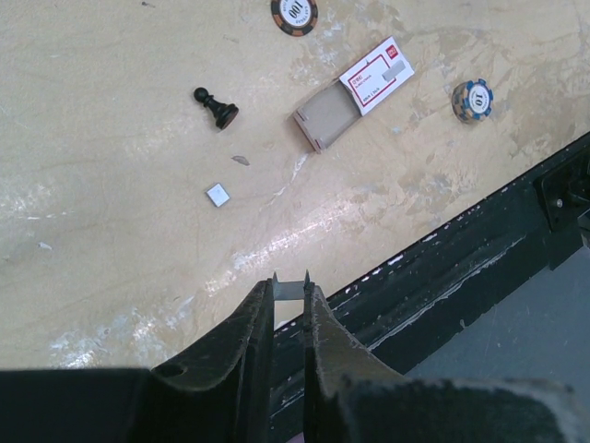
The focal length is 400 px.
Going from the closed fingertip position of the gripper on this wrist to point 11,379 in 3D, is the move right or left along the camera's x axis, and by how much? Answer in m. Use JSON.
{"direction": "left", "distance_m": 0.021}

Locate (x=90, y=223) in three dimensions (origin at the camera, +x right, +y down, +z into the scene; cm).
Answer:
(-14.0, 0.2, 27.7)

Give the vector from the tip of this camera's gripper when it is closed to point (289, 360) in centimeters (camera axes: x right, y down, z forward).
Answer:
(-0.2, 9.4, 19.2)

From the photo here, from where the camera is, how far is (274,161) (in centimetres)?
32.3

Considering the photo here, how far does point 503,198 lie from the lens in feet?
1.388

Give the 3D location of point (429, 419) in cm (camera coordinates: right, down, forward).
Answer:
(1.1, 1.6, 3.0)

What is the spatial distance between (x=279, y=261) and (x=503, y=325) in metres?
0.279

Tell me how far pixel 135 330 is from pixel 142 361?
0.024 meters

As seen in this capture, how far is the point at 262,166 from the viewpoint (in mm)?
320

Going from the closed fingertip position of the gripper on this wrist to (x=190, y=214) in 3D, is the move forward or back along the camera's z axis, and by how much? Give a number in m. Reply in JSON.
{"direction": "forward", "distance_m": 0.154}

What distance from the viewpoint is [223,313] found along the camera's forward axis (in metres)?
0.318

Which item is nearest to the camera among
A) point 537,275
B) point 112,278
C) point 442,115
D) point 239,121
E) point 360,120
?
point 112,278

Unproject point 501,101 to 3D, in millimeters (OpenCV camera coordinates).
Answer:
(221, -129, 415)

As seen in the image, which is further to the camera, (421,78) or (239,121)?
(421,78)

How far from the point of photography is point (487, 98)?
38.5 cm

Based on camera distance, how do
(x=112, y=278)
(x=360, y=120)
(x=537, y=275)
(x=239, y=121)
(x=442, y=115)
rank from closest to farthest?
(x=112, y=278)
(x=239, y=121)
(x=360, y=120)
(x=442, y=115)
(x=537, y=275)

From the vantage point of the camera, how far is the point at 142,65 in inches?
11.05

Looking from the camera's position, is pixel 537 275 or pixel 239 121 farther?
pixel 537 275

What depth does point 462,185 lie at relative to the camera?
0.403m

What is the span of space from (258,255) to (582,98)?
17.38 inches

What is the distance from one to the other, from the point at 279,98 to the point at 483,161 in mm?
234

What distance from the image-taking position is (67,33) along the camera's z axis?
10.34 inches

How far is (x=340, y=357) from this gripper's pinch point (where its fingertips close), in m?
0.070

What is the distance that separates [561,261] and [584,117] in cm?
18.0

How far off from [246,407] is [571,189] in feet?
1.655

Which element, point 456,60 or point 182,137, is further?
point 456,60

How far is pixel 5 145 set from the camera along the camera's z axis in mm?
255
